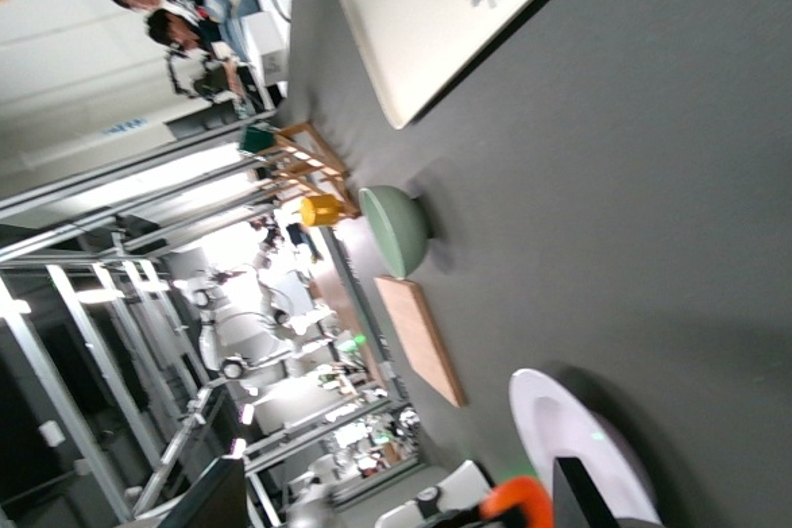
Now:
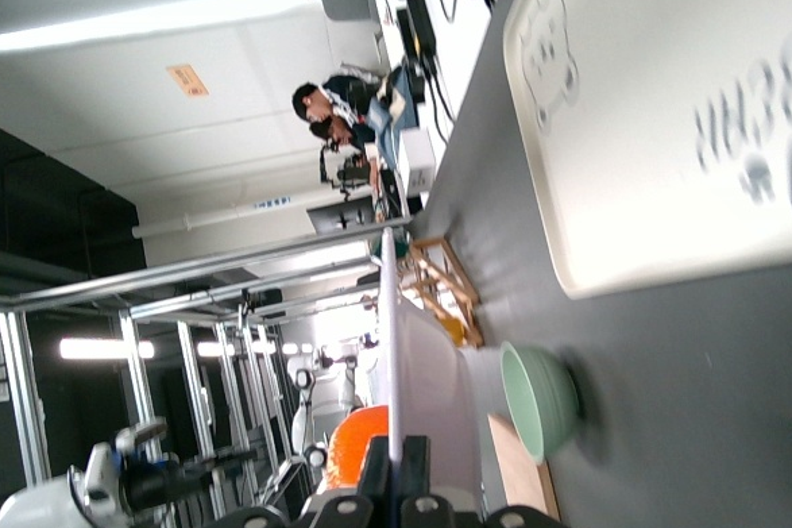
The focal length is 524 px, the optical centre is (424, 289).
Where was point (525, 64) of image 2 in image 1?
out of view
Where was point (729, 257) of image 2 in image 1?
[476, 56]
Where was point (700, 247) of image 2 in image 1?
[462, 55]
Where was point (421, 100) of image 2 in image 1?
out of view
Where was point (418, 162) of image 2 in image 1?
[268, 48]
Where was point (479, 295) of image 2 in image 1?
[346, 166]
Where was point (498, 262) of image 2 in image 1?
[352, 128]
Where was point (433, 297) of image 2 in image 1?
[309, 182]
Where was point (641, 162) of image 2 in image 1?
out of view
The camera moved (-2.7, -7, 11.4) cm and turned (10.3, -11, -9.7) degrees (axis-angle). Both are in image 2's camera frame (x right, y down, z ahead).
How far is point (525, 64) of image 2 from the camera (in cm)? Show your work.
Same point in image 1: out of view, so can't triangulate
Estimated depth ≈ 50.4 cm
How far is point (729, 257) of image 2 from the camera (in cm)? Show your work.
Same point in image 1: (476, 56)
Lens distortion: small
With the camera's turn undone = (476, 56) rotated by (-10.3, 11, 9.7) degrees = (605, 174)
Shift in x = 605 - 729 = -124 px
Pixels from centre = 605 - 424 = 181 px
Depth = (focal length · move right - pixels from centre · move ahead) / shift = (524 · (-2.7) - 181 · 11.4) / (-124) = (-1414.8 - 2063.4) / (-124) = -3478.2 / (-124) = 28.0 cm
